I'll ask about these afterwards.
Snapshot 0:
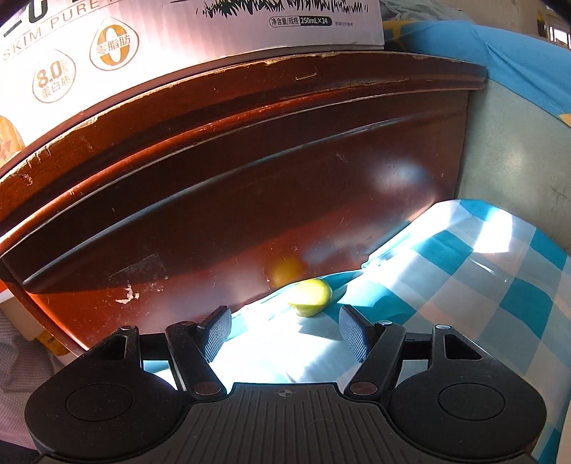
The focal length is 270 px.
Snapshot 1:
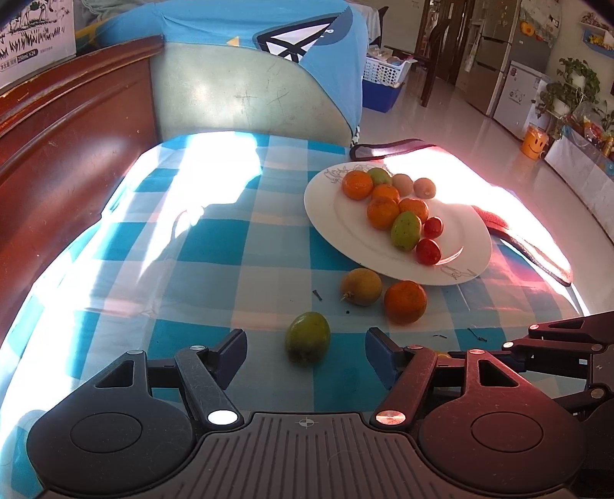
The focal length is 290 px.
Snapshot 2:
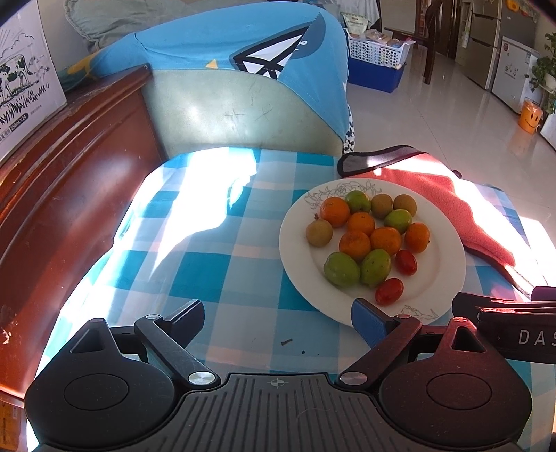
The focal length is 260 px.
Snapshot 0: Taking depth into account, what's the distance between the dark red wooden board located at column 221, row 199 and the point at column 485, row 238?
27.4 centimeters
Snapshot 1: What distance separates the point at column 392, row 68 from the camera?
132.3 centimeters
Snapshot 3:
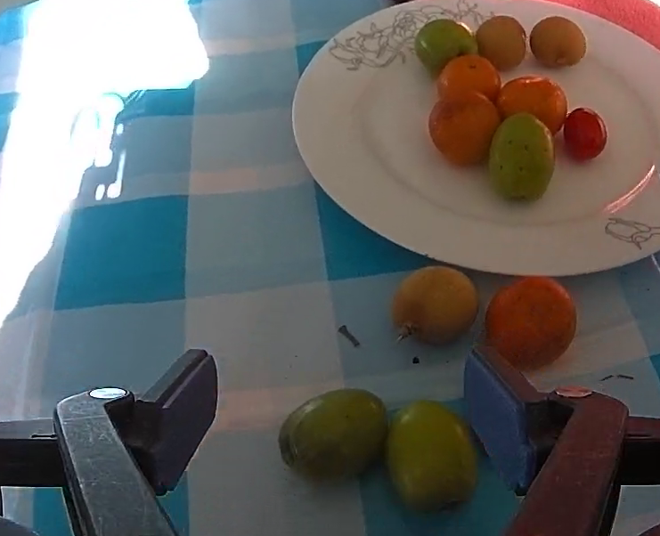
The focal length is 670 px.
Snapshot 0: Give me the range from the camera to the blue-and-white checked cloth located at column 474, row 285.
19.7 centimeters
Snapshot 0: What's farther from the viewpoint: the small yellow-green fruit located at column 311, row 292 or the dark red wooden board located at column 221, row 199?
the small yellow-green fruit
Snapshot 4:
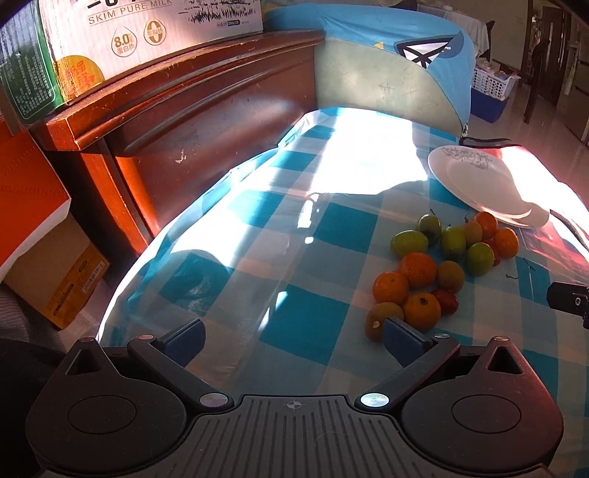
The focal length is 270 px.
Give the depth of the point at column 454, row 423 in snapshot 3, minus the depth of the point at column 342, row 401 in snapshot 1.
3.5 centimeters
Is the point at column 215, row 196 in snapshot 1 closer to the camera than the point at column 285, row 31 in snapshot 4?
yes
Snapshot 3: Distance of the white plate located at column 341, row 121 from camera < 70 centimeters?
yes
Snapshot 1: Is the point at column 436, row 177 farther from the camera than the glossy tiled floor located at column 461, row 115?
no
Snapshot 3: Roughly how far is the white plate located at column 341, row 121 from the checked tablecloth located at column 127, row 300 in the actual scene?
12.5 centimeters
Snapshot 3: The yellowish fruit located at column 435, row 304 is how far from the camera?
22.6 centimeters
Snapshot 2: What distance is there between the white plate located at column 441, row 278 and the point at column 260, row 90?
33.0 centimeters
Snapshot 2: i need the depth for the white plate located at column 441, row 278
22.1 centimeters
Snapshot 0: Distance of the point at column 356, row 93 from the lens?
13.0 centimeters
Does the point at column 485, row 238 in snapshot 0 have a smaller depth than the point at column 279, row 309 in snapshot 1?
no
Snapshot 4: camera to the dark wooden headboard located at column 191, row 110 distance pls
23.4 centimeters
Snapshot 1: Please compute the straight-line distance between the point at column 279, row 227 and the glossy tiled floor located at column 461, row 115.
256.9 centimeters
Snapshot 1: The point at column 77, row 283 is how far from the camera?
19.6 centimeters
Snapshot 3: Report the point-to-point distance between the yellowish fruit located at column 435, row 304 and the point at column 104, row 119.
20.9 centimeters
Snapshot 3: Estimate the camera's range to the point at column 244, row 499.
20.9 centimeters
